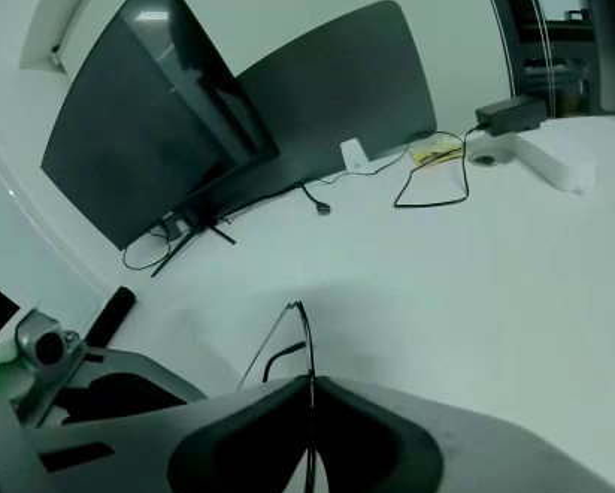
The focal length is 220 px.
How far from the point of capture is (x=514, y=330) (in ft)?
0.369

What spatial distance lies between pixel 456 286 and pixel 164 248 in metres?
0.779

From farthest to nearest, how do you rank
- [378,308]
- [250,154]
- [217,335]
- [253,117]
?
[250,154] → [253,117] → [217,335] → [378,308]

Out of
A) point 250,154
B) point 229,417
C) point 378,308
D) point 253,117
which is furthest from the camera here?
point 250,154

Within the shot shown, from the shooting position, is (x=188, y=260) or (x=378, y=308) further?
(x=188, y=260)

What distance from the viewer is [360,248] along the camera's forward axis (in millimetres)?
252

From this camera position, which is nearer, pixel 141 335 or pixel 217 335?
pixel 217 335

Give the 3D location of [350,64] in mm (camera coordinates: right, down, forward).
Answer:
(69, -300, 317)

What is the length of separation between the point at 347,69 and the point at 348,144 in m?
0.133

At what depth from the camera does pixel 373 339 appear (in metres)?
0.162

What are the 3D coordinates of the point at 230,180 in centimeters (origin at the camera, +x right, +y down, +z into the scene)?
(-14.5, -12.6, 40.8)

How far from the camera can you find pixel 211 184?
0.415 m

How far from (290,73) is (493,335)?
448 millimetres

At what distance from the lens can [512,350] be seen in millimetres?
105

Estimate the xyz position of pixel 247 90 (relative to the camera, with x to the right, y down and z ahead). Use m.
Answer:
(-0.111, -0.291, 0.370)

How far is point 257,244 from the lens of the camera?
38.4 cm

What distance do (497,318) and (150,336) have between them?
0.467 metres

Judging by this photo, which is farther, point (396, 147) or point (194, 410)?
point (396, 147)

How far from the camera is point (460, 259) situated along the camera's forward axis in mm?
177

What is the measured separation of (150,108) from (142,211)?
26.3 cm

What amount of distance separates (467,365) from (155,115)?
1.735 feet

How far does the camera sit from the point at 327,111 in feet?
1.233

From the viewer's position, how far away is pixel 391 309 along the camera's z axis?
0.174m
